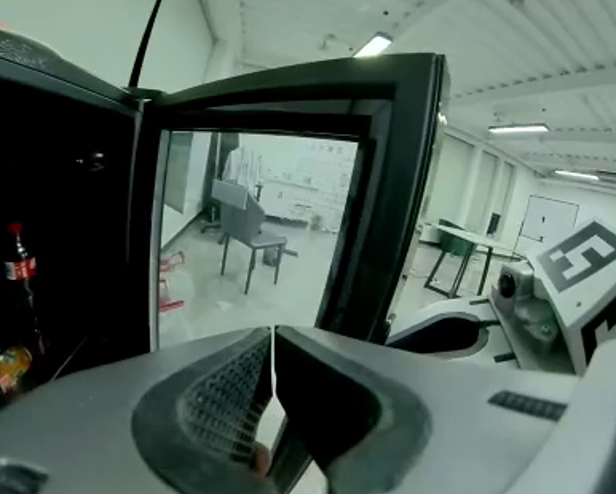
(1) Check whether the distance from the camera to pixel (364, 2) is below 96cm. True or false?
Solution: False.
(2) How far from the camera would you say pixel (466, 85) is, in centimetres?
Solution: Approx. 305.4cm.
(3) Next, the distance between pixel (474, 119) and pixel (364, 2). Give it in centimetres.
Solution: Approx. 377.1cm.
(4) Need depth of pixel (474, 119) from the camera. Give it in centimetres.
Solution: Approx. 419.1cm.
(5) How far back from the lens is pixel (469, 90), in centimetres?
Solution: Approx. 318.0cm.
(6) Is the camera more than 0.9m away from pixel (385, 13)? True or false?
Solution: True.
